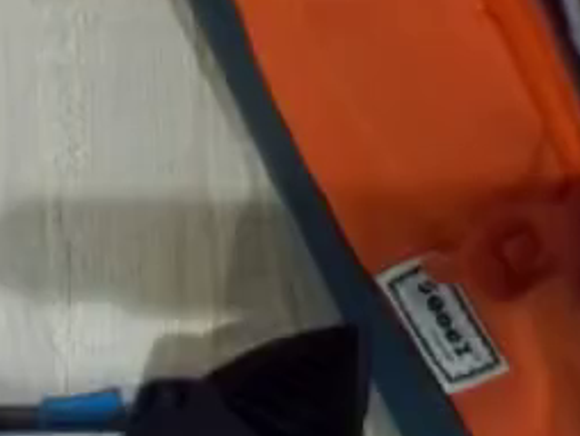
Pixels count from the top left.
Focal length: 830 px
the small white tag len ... 4 centimeters
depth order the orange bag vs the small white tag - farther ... The small white tag
